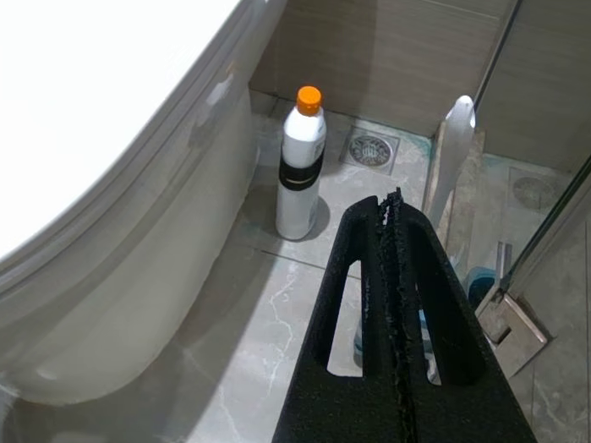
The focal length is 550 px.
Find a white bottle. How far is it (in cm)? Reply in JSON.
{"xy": [301, 166], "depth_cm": 75.4}
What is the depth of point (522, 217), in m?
0.958
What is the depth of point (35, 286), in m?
0.384
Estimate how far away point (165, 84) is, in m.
0.446
